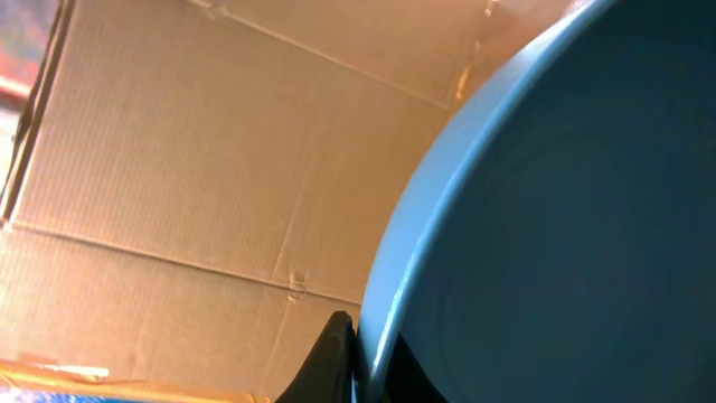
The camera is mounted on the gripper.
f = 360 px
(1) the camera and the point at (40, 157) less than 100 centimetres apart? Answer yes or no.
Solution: yes
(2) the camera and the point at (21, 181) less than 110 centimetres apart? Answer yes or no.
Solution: yes
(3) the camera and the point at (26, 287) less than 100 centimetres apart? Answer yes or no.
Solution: yes
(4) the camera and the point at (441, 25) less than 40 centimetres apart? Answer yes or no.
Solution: no
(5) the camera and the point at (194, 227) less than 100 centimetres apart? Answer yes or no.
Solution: yes
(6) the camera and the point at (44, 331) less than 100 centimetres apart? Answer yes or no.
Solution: yes
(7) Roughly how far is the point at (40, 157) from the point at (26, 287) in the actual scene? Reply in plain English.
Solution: It comes to 16.9 centimetres.
